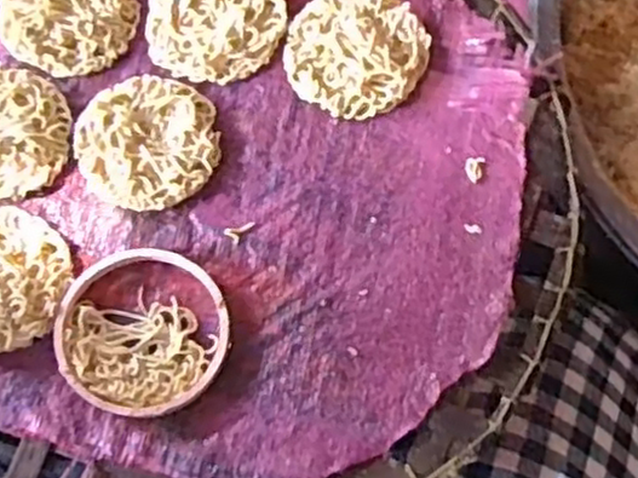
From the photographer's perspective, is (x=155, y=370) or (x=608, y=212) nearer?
(x=155, y=370)

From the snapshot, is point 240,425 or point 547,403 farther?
point 547,403

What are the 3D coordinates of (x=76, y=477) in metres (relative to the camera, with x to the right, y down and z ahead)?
(-0.122, 0.120, 0.421)

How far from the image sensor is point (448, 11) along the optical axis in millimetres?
485

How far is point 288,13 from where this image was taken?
48.3cm

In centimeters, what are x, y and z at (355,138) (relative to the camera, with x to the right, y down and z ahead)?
(2.0, -5.6, 47.0)

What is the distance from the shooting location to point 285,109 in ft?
1.550

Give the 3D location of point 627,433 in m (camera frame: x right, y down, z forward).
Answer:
(0.172, 0.109, 0.474)

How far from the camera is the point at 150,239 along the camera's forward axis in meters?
0.457

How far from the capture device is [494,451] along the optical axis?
45.5cm

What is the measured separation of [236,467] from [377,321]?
0.340 ft

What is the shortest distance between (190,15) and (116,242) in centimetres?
13.5

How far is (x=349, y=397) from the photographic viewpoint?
0.431 metres

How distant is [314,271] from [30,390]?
160 millimetres

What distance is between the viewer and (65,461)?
1.390 feet

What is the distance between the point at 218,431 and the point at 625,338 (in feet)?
0.837

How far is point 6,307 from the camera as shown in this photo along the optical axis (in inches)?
17.03

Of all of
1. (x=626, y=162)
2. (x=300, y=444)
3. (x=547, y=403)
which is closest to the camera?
(x=300, y=444)

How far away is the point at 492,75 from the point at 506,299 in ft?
0.415

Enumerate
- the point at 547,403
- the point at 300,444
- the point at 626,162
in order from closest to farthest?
1. the point at 300,444
2. the point at 547,403
3. the point at 626,162

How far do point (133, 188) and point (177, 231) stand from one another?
33 millimetres

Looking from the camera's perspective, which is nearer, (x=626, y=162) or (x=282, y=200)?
(x=282, y=200)

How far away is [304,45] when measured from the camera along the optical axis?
1.558ft
